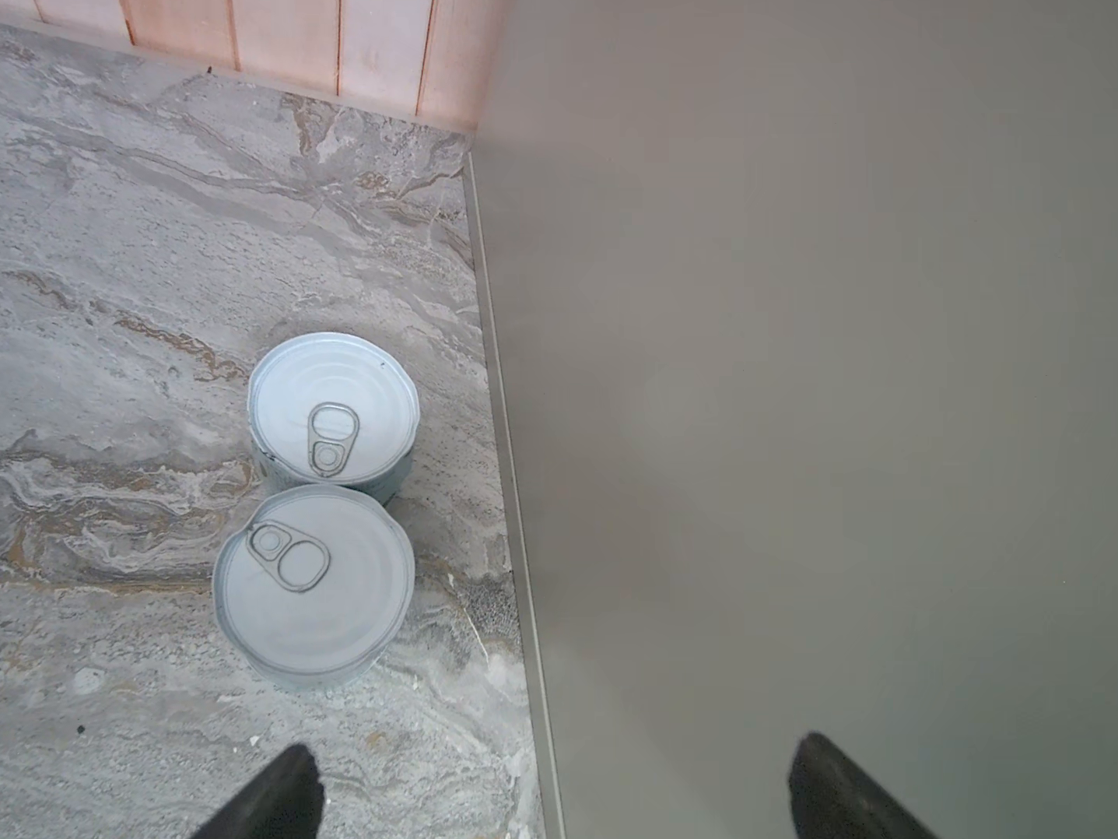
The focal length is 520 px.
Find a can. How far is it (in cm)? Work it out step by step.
Pixel: (333, 394)
Edge pixels: (321, 481), (344, 334)
Size in pixels = √((344 - 321)² + (481 - 334)²) = 149 px
Physical size ≈ 7.0 cm
Depth = focal length · physical size / size in pixels = 520 · 7.0 / 149 = 24.4 cm
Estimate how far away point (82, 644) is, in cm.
22.5
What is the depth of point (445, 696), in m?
0.269
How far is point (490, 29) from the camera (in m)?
0.417
